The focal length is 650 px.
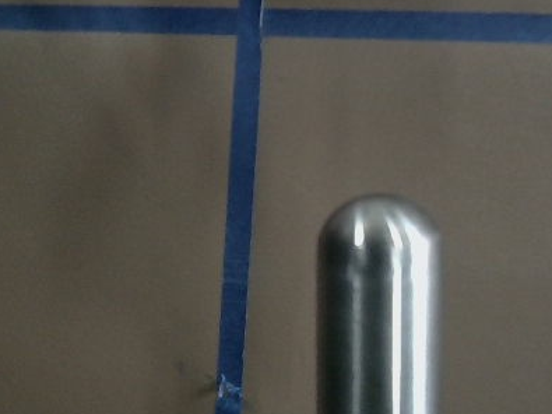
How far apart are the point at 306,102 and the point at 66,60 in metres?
0.094

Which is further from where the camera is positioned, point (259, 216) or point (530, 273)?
point (259, 216)

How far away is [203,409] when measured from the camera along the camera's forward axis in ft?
0.778

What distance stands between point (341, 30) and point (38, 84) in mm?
117

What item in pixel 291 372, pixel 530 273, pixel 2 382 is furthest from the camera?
pixel 2 382

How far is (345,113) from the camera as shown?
0.742ft

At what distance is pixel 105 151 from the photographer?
0.817 ft

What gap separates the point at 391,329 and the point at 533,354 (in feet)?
0.255

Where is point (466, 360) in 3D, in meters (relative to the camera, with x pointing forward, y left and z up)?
(0.213, -0.064, -0.052)

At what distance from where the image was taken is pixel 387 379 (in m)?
0.153

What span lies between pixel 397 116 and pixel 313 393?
10.1 centimetres

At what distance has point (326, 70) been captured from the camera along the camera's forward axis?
228mm

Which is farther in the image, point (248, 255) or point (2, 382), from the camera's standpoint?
point (2, 382)

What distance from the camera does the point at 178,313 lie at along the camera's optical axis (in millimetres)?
240

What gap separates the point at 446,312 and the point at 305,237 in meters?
0.055

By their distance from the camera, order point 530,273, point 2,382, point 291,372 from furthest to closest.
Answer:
point 2,382, point 291,372, point 530,273

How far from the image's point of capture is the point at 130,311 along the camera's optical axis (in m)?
0.245

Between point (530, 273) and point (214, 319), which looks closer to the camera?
point (530, 273)

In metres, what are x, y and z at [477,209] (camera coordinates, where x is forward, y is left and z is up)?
(0.214, -0.067, -0.001)

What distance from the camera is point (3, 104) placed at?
26.0 cm

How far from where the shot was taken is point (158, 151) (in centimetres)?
24.4

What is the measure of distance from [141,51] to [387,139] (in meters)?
0.096

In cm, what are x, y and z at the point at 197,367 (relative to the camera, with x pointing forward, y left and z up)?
(23.8, 2.9, -5.9)
